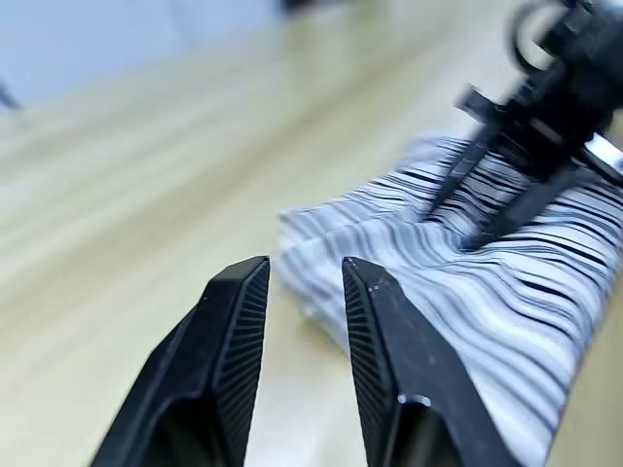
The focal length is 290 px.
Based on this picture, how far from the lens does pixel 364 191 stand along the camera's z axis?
0.223 m

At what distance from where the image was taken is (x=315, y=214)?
198mm

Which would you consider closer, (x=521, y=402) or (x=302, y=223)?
(x=521, y=402)

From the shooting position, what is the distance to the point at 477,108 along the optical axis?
0.206 m

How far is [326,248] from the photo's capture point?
6.44 inches

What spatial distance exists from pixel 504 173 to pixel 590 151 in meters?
0.047

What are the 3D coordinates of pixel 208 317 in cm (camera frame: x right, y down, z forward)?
(-2.3, 1.5, 6.4)

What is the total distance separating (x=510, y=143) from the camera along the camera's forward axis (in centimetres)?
19.7

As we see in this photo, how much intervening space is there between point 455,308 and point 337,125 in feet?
0.807

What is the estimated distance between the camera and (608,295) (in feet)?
0.486

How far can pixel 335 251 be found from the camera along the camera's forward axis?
0.534 feet

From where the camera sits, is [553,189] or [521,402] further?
[553,189]

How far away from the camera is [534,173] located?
0.193 meters

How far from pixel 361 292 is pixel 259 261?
3.5 centimetres

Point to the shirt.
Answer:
(505, 292)

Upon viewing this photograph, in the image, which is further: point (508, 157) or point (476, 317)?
point (508, 157)

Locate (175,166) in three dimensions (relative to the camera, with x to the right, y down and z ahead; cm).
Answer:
(-14.0, -8.4, 29.5)

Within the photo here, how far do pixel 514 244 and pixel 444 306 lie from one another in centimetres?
6.9
